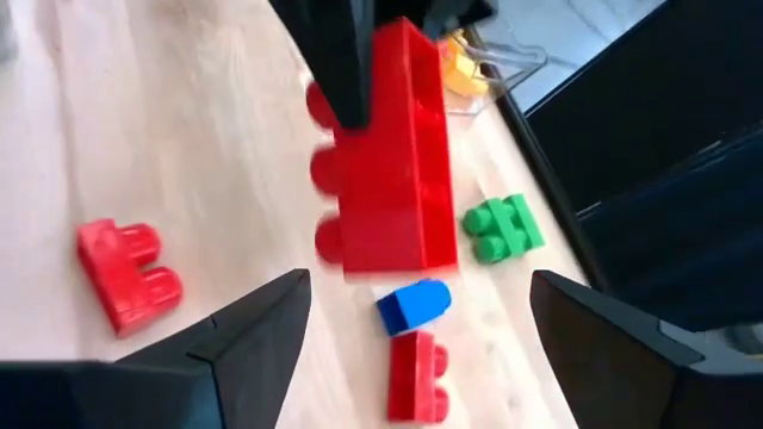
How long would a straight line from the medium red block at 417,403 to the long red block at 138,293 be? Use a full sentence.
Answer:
Going straight from the medium red block at 417,403 to the long red block at 138,293 covers 19.0 cm.
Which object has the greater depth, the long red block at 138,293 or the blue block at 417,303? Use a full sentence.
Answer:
For the long red block at 138,293 versus the blue block at 417,303, the deeper object is the blue block.
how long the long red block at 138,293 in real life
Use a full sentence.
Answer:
Based on the photo, the length of the long red block at 138,293 is estimated at 6.4 cm.
